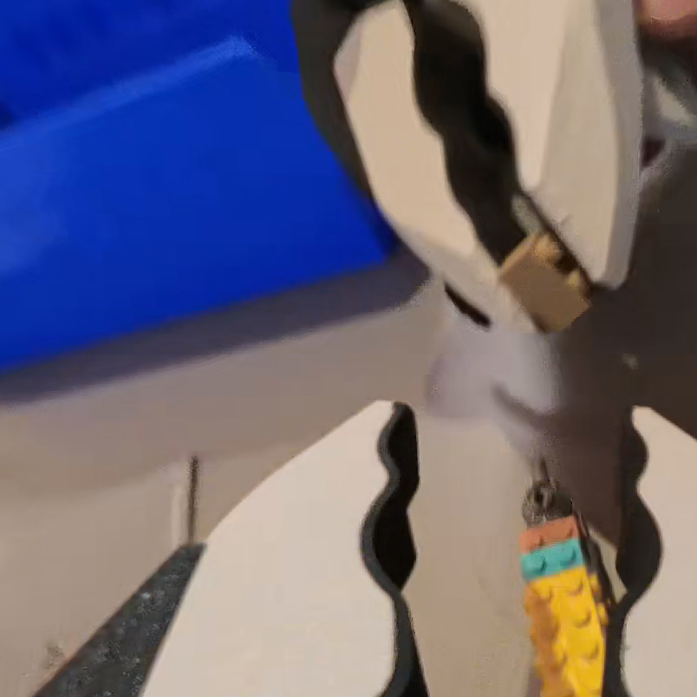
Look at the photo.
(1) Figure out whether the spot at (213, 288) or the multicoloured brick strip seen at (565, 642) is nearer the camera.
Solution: multicoloured brick strip seen at (565, 642)
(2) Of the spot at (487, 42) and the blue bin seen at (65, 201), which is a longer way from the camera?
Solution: blue bin seen at (65, 201)
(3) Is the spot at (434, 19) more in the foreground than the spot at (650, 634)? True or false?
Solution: false
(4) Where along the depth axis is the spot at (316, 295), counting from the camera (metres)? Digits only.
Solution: 0.336
